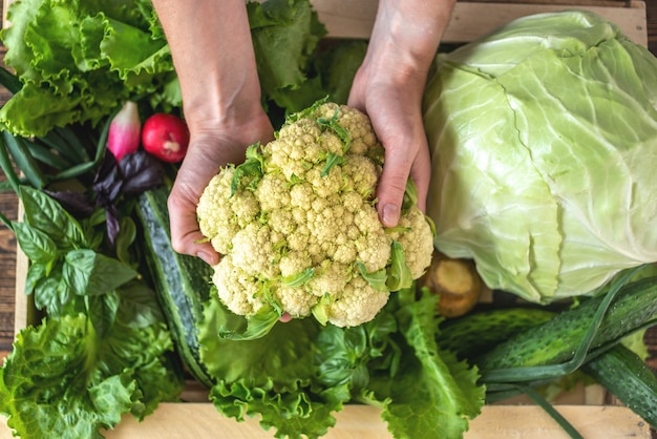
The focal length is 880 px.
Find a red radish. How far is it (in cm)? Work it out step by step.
Pixel: (125, 131)
Edge pixels: (118, 161), (131, 101)
Size in the image = sqrt((131 - 118)**2 + (161 - 101)**2) = 61 px
Real size ~ 5.6 cm
Depth = focal length * real size / size in the image = 880 * 5.6 / 61 = 80.8 cm
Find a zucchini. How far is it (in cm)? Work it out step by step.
Pixel: (174, 280)
Edge pixels: (149, 190), (206, 385)
Size in the image = sqrt((206 - 149)**2 + (385 - 190)**2) = 203 px
Real size ~ 18.3 cm
Depth = focal length * real size / size in the image = 880 * 18.3 / 203 = 79.3 cm
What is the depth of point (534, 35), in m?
0.722
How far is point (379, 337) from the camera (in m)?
0.779
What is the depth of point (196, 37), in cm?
70.0
